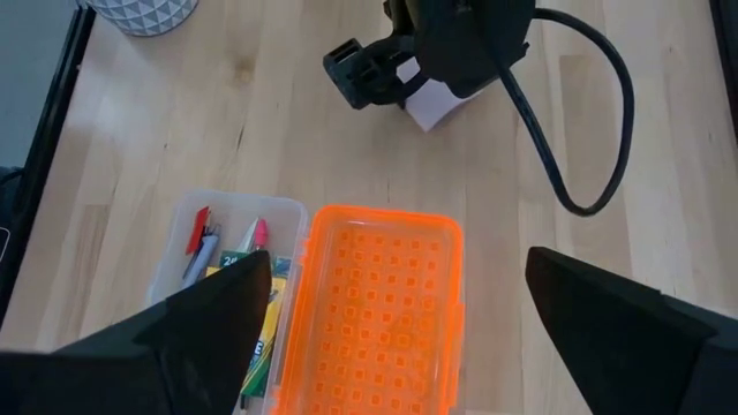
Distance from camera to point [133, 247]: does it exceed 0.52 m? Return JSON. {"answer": false}
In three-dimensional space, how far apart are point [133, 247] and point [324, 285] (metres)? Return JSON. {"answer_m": 0.211}
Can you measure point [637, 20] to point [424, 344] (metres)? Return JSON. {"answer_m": 0.389}
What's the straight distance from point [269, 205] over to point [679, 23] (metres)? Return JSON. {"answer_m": 0.452}
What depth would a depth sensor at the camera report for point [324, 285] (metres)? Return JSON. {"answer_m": 0.353}
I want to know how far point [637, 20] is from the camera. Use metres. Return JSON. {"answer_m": 0.386}
